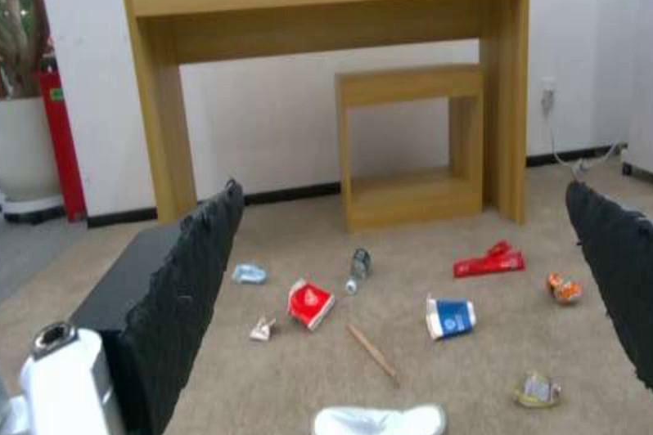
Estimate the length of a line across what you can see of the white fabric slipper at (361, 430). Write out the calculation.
True size ≈ 25.5 cm
Opposite edges: (311, 432), (444, 429)
Apparent size = sqrt((444 - 311)^2 + (432 - 429)^2) = 133 px
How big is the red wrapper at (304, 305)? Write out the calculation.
True size ≈ 11.1 cm
Opposite edges: (296, 318), (318, 287)
Apparent size = sqrt((318 - 296)^2 + (318 - 287)^2) = 38 px
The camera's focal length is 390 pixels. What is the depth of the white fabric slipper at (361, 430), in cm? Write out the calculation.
Distance = focal length * true size / apparent size = 390 * 25.5 / 133 = 74.8 cm
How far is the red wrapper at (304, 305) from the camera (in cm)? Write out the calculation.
Distance = focal length * true size / apparent size = 390 * 11.1 / 38 = 113.9 cm
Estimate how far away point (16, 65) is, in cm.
198.6
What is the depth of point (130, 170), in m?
1.87
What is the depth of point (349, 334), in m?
1.05
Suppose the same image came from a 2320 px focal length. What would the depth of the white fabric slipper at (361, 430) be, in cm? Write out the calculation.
Distance = focal length * true size / apparent size = 2320 * 25.5 / 133 = 444.8 cm
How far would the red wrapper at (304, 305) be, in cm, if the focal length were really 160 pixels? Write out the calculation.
Distance = focal length * true size / apparent size = 160 * 11.1 / 38 = 46.7 cm
